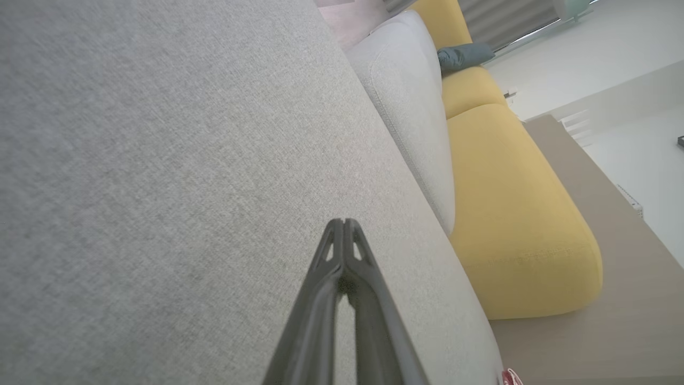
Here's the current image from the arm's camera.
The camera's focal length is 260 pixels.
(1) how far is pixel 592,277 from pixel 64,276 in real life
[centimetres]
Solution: about 96.4 cm
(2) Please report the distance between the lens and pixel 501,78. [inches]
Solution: about 94.4 in
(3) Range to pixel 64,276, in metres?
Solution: about 0.089 m
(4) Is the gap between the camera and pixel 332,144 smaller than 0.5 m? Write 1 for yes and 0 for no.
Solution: 1
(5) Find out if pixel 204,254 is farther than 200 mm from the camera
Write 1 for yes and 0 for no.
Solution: 0
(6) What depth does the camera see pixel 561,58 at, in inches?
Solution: about 80.2 in
